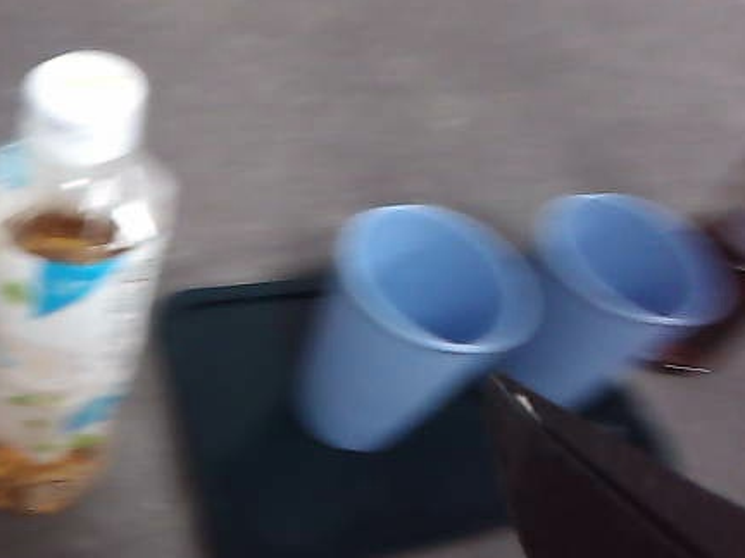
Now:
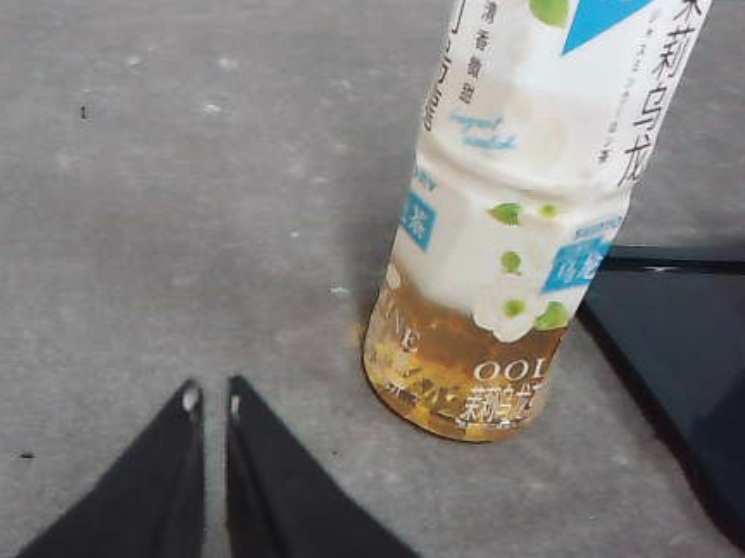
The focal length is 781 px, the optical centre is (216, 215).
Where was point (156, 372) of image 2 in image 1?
out of view
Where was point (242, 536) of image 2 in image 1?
on the gripper
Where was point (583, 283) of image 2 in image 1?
[91, 430]
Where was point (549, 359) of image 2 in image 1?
[88, 459]
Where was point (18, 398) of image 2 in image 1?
out of view
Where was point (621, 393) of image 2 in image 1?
[179, 434]
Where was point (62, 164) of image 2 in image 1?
out of view
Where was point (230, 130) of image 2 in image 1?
out of view
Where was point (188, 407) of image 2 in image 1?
on the gripper
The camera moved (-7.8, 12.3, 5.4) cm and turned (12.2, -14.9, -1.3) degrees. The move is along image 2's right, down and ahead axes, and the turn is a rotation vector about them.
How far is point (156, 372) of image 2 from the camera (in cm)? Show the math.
Same point in image 1: out of view, so can't triangulate
Estimated depth ≈ 28.9 cm
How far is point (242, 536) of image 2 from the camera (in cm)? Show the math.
Same point in image 1: it moves with the camera, so can't triangulate
Estimated depth ≈ 9.8 cm
